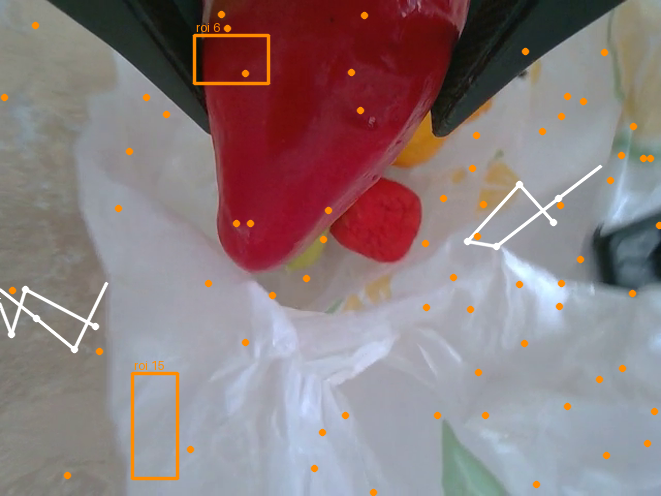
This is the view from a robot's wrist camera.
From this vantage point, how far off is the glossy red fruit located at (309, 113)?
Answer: 7.8 cm
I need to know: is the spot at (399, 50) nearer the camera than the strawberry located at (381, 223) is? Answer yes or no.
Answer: yes
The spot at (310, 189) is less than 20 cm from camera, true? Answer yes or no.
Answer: yes
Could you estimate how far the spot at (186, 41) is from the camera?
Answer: 7.5 cm
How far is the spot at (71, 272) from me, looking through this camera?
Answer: 22.4 cm
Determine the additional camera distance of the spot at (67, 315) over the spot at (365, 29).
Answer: 15.7 cm
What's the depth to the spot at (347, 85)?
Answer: 7.5 cm
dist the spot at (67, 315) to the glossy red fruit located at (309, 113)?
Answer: 22.0 cm
